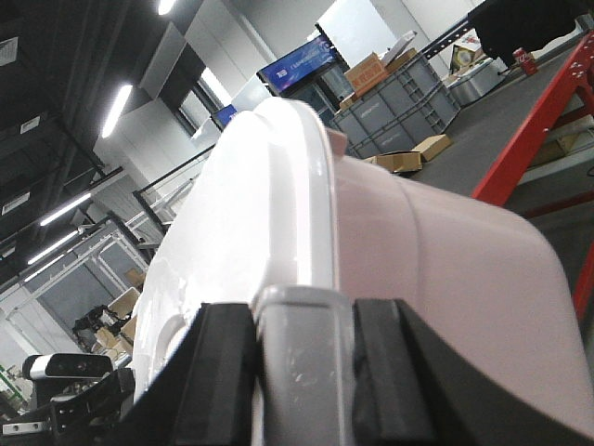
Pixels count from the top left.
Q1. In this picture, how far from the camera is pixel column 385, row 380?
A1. 8.2 cm

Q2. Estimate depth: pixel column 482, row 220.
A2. 20.3 cm

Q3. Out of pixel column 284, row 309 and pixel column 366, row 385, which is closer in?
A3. pixel column 366, row 385

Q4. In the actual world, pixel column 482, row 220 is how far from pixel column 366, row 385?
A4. 14.1 cm

